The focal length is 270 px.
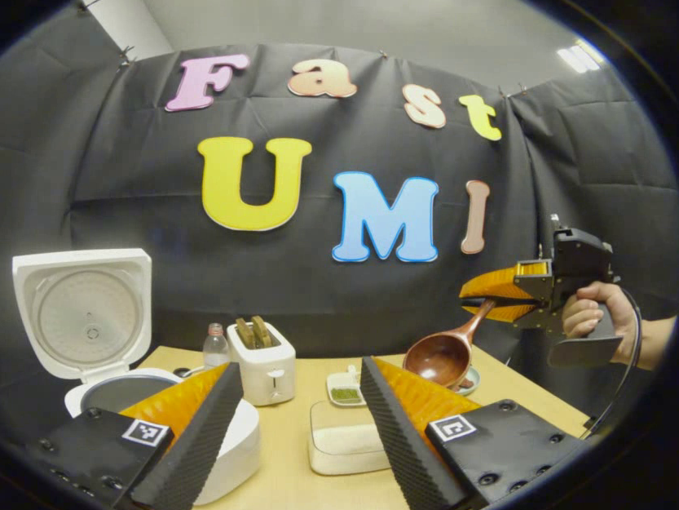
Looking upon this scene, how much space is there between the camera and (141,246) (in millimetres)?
657

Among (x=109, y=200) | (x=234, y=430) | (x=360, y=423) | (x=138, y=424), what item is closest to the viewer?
(x=138, y=424)

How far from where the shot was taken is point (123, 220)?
62.5 cm

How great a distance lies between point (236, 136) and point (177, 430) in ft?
2.864

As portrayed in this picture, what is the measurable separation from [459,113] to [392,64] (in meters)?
0.365

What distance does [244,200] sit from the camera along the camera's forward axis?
0.748 metres

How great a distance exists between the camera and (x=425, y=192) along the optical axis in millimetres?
872

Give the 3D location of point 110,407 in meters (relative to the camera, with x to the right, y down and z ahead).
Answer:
(-0.389, 0.321, 0.244)

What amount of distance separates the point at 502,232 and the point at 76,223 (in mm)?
1671

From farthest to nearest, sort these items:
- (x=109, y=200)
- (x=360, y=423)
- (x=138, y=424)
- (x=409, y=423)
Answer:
(x=109, y=200) → (x=360, y=423) → (x=409, y=423) → (x=138, y=424)

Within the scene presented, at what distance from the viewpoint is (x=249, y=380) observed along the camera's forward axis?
51.8 centimetres

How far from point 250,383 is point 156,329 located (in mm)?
477

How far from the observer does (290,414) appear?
525 mm

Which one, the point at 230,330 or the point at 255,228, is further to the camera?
the point at 255,228

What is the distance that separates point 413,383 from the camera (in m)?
0.112

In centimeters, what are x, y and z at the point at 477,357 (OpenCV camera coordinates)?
(56.0, 44.3, 85.0)

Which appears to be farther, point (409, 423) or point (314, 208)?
point (314, 208)

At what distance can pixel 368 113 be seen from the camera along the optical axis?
80.6cm

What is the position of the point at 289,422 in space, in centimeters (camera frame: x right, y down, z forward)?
(-9.8, 45.5, 49.5)

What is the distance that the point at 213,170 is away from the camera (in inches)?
27.27

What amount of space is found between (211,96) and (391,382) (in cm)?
102.0

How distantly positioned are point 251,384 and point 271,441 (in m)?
0.168

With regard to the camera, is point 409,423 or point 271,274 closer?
point 409,423
